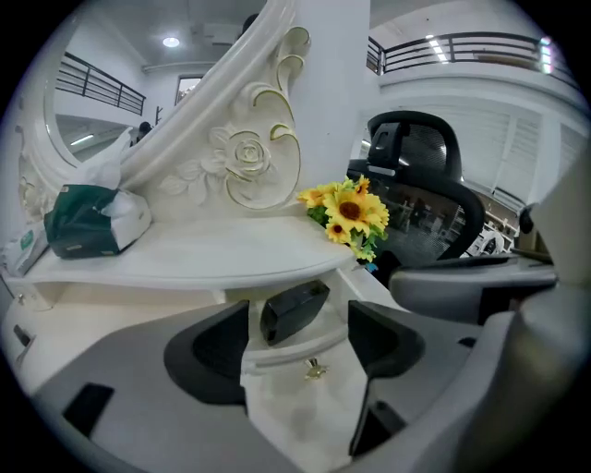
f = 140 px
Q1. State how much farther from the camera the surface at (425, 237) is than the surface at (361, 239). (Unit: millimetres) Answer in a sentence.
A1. Compared with the surface at (361, 239), the surface at (425, 237) is farther from the lens by 131mm.

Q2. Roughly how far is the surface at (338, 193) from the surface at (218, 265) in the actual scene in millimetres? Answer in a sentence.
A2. The surface at (338, 193) and the surface at (218, 265) sit about 181mm from each other.

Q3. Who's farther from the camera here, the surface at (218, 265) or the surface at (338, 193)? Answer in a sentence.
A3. Between the surface at (338, 193) and the surface at (218, 265), the one that lies farther from the camera is the surface at (338, 193).

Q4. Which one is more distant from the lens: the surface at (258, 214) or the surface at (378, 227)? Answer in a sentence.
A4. As for the surface at (258, 214) and the surface at (378, 227), the farther away is the surface at (258, 214).

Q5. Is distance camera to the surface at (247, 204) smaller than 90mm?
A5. No.

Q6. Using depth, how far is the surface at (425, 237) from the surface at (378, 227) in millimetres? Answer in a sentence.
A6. A string stretched from the surface at (425, 237) to the surface at (378, 227) would measure 285mm.

